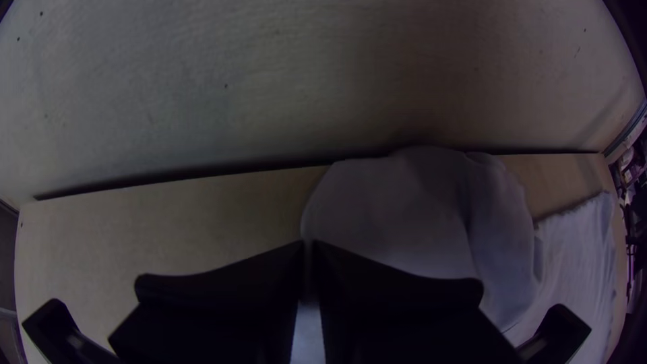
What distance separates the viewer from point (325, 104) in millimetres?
123

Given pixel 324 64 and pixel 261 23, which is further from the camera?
pixel 324 64

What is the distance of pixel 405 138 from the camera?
0.154 metres

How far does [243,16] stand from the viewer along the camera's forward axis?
0.072 m

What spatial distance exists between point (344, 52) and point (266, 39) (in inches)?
1.41

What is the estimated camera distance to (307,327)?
0.100 metres

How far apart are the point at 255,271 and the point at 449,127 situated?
0.521ft

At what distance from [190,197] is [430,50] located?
0.519ft

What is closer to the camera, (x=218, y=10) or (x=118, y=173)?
(x=218, y=10)

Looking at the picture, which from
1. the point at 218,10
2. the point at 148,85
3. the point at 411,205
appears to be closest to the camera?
the point at 218,10

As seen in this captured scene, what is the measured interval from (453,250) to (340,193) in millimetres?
79

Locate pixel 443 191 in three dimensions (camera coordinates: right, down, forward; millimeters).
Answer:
(88, 5, 135)

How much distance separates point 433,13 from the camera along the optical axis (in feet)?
0.235

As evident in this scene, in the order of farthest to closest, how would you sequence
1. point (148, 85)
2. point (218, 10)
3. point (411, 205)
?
point (411, 205) > point (148, 85) > point (218, 10)

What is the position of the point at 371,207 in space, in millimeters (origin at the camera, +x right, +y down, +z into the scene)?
(35, 13, 128)

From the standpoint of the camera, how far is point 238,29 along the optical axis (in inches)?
3.03

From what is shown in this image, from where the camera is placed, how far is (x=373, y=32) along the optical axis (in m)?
0.084

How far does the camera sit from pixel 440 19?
0.074 meters

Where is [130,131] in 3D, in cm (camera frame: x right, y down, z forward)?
(-11.3, -3.4, 11.3)

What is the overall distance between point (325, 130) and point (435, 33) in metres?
0.087

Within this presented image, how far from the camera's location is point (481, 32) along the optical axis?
7.5cm

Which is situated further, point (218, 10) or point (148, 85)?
point (148, 85)
